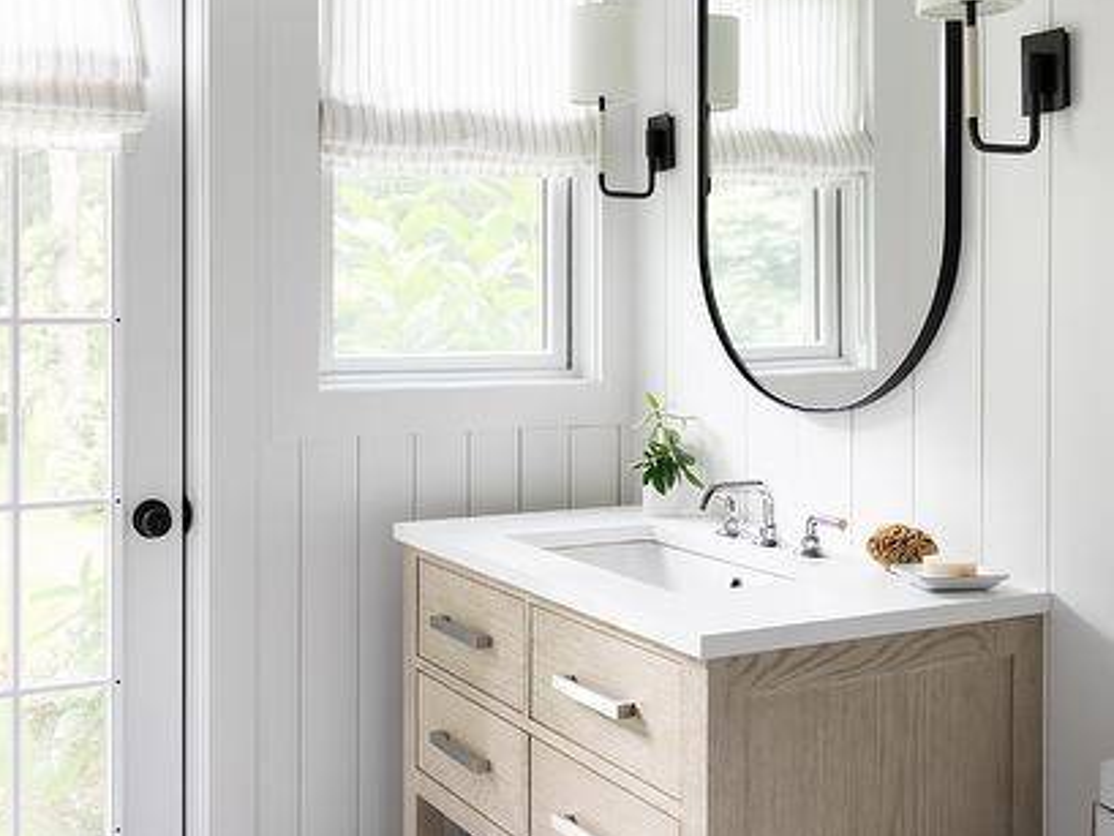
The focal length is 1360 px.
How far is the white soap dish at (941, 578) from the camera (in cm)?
194.4
